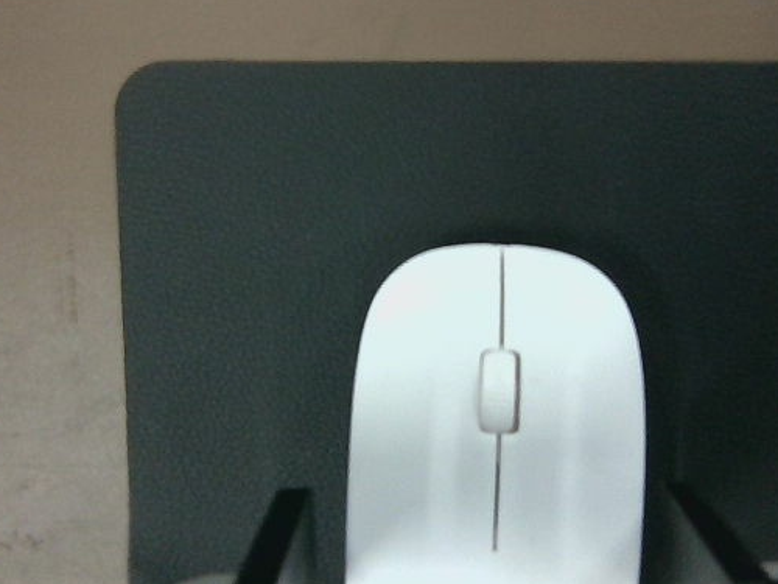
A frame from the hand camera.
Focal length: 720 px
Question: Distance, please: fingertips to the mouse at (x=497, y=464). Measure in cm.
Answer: Around 2.5 cm to the mouse at (x=497, y=464).

